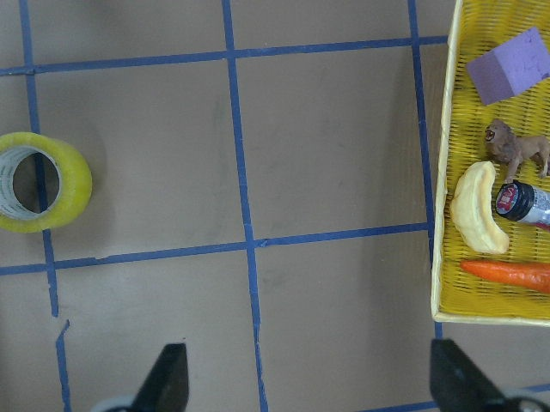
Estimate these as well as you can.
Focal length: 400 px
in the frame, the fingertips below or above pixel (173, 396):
Above.
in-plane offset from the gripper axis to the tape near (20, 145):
Left: 296 mm, up: 97 mm.
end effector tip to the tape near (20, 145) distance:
421 mm.
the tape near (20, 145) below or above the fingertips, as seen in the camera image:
Above.
